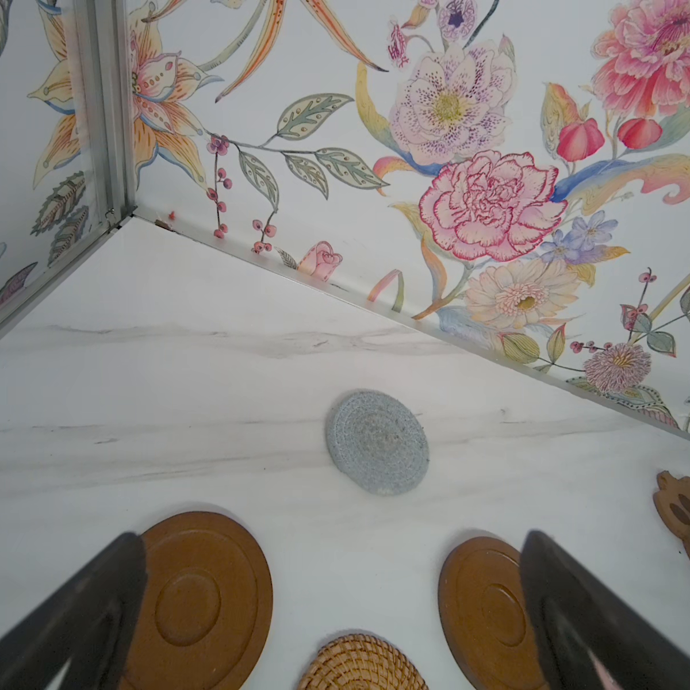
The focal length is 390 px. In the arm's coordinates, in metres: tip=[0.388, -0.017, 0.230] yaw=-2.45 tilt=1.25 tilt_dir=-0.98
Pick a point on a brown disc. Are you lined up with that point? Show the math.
Brown disc: pixel (202, 628)
Where the gripper would land if it went straight down: (225, 671)
Gap right in the image ≈ -0.018 m
Gap up in the image ≈ 0.020 m
Image right, in the arm's axes = (cos(yaw), sin(yaw)) = (cos(-2.45), sin(-2.45)) = (-0.770, -0.638)
Image up, in the arm's axes = (-sin(yaw), cos(yaw)) = (0.638, -0.770)
Move = gap right × image right + gap up × image up = -0.018 × (-0.770, -0.638) + 0.020 × (0.638, -0.770) = (0.027, -0.004) m
New position = tip + move = (0.388, -0.017) + (0.027, -0.004) = (0.415, -0.021) m
Length of the move = √(0.027² + (-0.004)²) = 0.027 m
Lined up (within 0.02 m)? 0.027 ≥ 0.02, so no
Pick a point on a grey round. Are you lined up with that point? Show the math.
Grey round: pixel (375, 432)
Where the gripper would land if it went straight down: (225, 671)
Gap right in the image ≈ 0.118 m
Gap up in the image ≈ 0.179 m
Image right, in the arm's axes = (cos(yaw), sin(yaw)) = (cos(-2.45), sin(-2.45)) = (-0.770, -0.638)
Image up, in the arm's axes = (-sin(yaw), cos(yaw)) = (0.638, -0.770)
Move = gap right × image right + gap up × image up = 0.118 × (-0.770, -0.638) + 0.179 × (0.638, -0.770) = (0.023, -0.213) m
New position = tip + move = (0.388, -0.017) + (0.023, -0.213) = (0.411, -0.230) m
Length of the move = √(0.023² + (-0.213)²) = 0.214 m
Lined up (within 0.02 m)? 0.214 ≥ 0.02, so no
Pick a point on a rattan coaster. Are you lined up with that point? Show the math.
Rattan coaster: pixel (359, 662)
Where the gripper would land if it went straight down: (225, 671)
Gap right in the image ≈ 0.091 m
Gap up in the image ≈ 0.006 m
Image right, in the arm's axes = (cos(yaw), sin(yaw)) = (cos(-2.45), sin(-2.45)) = (-0.770, -0.638)
Image up, in the arm's axes = (-sin(yaw), cos(yaw)) = (0.638, -0.770)
Move = gap right × image right + gap up × image up = 0.091 × (-0.770, -0.638) + 0.006 × (0.638, -0.770) = (-0.066, -0.063) m
New position = tip + move = (0.388, -0.017) + (-0.066, -0.063) = (0.322, -0.080) m
Length of the move = √((-0.066)² + (-0.063)²) = 0.091 m
Lined up (within 0.02 m)? 0.091 ≥ 0.02, so no
